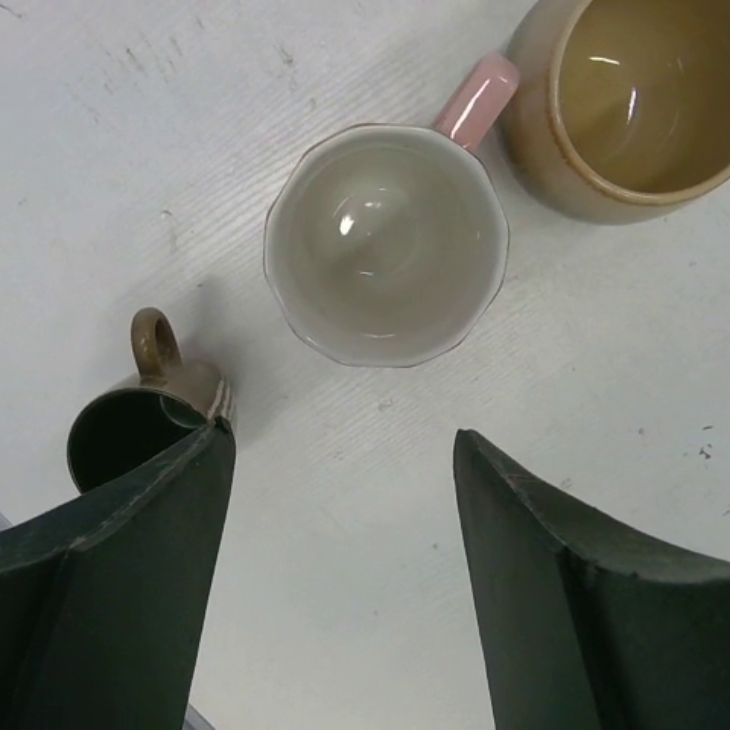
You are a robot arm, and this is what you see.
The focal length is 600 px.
(1) As the camera sees it, on which side, left or right, is the brown mug near [175, 396] free to be touched without a sideways swipe also catching the pink faceted mug near [388, 228]?
Solution: left
(2) If a sideways scanning beam hits the brown mug near [175, 396] after the cream mug near [645, 102], is it travelling toward the right or left?
Solution: left
(3) Cutting away the image from the bottom up, is the brown mug near [175, 396] gone before the pink faceted mug near [388, 228]?
Solution: yes
(4) If a horizontal line swept down the image from its top edge, which would it touch first, the brown mug near [175, 396] or the cream mug near [645, 102]?
Solution: the cream mug
(5) If a visual-servo error is the pink faceted mug near [388, 228]'s pixel position minus the cream mug near [645, 102]'s, does the x part of that error point left or right?
Solution: left
(6) Suppose the gripper picks items starting from the bottom of the frame and working up. Which of the cream mug near [645, 102] or the pink faceted mug near [388, 228] does it pick second?
Solution: the cream mug
